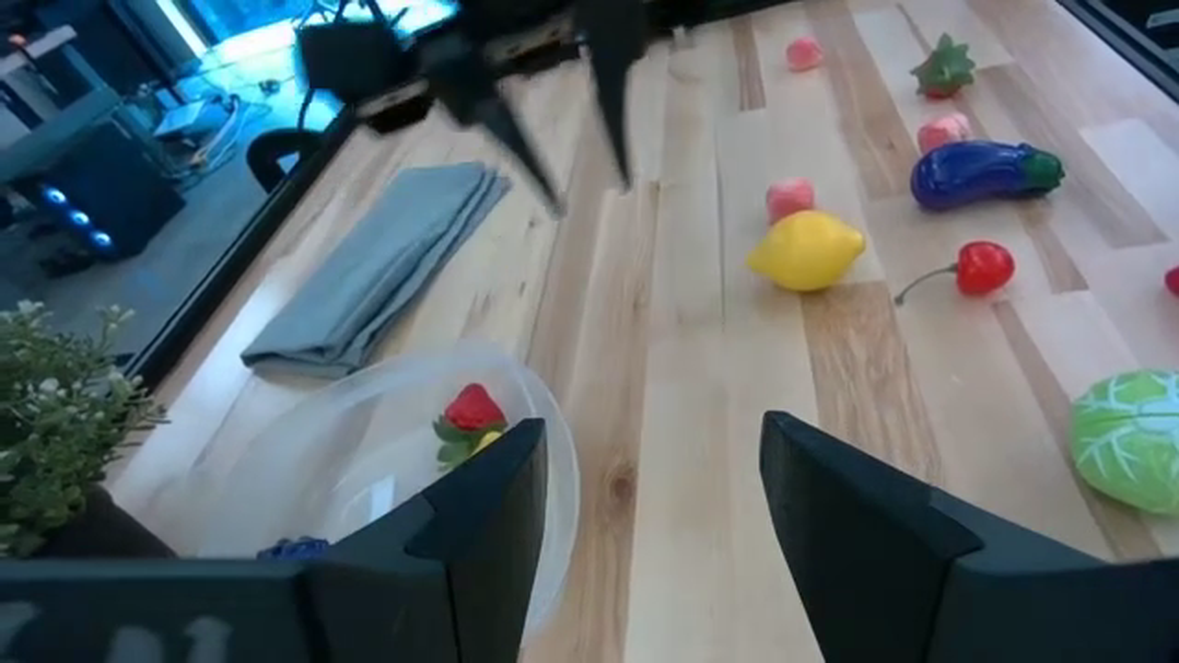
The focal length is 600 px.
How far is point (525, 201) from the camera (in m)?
0.506
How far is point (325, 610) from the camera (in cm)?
3.7
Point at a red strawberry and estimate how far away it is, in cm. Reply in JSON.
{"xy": [472, 413], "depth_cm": 30.4}
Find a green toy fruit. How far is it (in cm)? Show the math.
Pixel: (1128, 407)
Edge pixels: (1124, 374), (1124, 501)
Size in the image = 501 - 374 = 127 px
True size ≈ 4.6 cm
Depth = focal length × true size / size in the image = 600 × 4.6 / 127 = 21.7 cm
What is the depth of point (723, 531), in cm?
26.3
